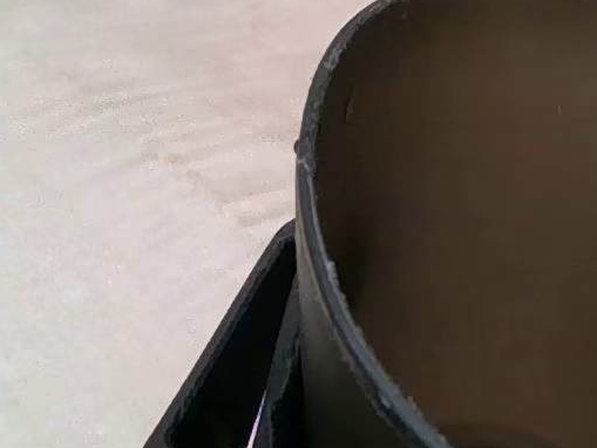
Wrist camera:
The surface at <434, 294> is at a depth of 0.15 metres.
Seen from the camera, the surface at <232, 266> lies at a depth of 0.35 metres.
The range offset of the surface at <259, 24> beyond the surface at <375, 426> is 0.51 metres.
